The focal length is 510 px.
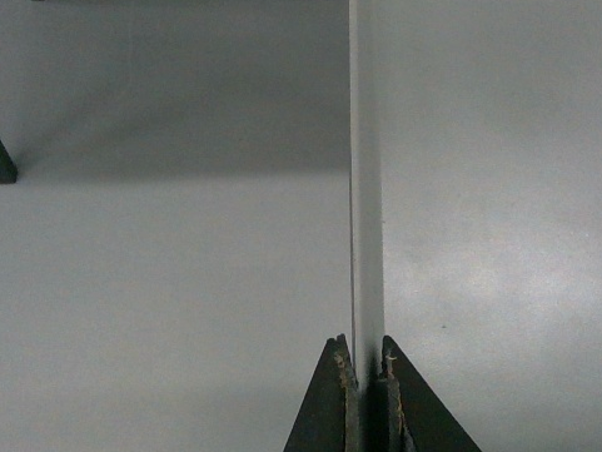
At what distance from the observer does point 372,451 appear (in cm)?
8.6

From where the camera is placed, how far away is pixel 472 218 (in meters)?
0.12

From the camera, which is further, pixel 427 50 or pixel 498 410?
pixel 427 50

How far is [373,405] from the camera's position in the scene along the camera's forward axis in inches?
3.45

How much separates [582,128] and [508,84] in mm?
23

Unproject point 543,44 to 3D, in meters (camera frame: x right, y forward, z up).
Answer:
(0.068, 0.141, 0.051)

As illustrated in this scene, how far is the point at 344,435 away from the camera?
7.2cm

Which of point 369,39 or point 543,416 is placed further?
point 369,39

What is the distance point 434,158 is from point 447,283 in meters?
0.03

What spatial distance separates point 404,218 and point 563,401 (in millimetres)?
51

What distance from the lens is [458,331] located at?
107 millimetres

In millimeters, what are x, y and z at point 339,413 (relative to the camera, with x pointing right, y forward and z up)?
(6, 75, -28)

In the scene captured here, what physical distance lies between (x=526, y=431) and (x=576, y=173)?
62 mm

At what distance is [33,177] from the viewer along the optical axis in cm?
107.7

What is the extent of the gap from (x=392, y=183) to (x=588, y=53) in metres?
0.07

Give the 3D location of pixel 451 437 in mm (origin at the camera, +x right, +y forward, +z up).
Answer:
(21, 70, -30)

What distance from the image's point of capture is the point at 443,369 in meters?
0.10

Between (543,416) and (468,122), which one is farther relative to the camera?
(468,122)

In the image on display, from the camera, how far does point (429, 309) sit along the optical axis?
0.355ft

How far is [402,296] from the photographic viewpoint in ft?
0.36

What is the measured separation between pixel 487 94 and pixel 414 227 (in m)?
0.05

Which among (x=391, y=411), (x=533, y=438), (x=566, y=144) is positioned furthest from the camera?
(x=566, y=144)

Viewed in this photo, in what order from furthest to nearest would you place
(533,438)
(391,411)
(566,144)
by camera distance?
(566,144), (533,438), (391,411)
